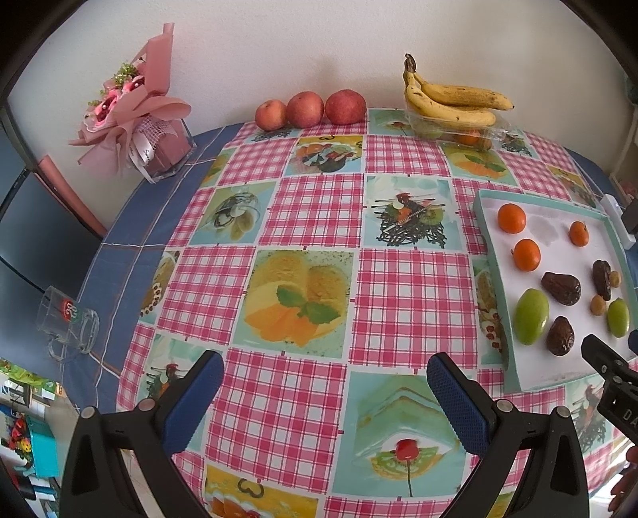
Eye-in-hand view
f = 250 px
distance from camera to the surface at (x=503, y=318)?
Roughly 18.2 centimeters

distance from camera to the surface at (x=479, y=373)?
Roughly 18.2 centimeters

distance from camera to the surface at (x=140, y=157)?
Roughly 32.5 centimeters

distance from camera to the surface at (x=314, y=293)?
Roughly 25.0 centimeters

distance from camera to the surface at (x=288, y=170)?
Roughly 35.0 centimeters

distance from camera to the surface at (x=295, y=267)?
Roughly 26.9 centimeters

